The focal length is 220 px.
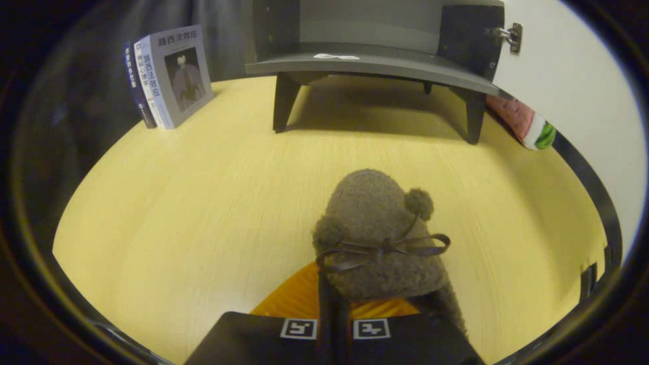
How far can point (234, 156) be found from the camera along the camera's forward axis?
29.1 centimetres

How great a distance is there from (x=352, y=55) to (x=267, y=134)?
0.615ft

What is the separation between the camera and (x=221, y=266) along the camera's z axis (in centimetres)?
18.2

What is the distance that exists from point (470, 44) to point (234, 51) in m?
0.743

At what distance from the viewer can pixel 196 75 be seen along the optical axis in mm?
361

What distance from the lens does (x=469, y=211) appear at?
215 mm

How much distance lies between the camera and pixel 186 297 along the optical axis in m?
0.153

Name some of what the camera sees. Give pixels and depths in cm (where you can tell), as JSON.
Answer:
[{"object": "small white scrap", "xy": [328, 56], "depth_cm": 23.8}, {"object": "grey shoe cabinet", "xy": [372, 59], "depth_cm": 23.1}, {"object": "fuzzy grey-brown shoe", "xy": [376, 233]}]

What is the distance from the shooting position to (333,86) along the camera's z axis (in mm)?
454

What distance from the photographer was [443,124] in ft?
1.142

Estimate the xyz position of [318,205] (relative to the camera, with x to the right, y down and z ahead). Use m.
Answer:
(-0.007, 0.028, 0.232)

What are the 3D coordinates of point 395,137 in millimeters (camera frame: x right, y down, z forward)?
(110, -80, 315)

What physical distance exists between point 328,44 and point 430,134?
0.961 feet

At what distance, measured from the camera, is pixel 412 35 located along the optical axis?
37.3 centimetres

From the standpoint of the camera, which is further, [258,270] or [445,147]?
[445,147]

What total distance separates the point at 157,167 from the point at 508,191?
1.814 ft

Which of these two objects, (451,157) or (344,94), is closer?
(451,157)

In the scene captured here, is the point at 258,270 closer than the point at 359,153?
Yes
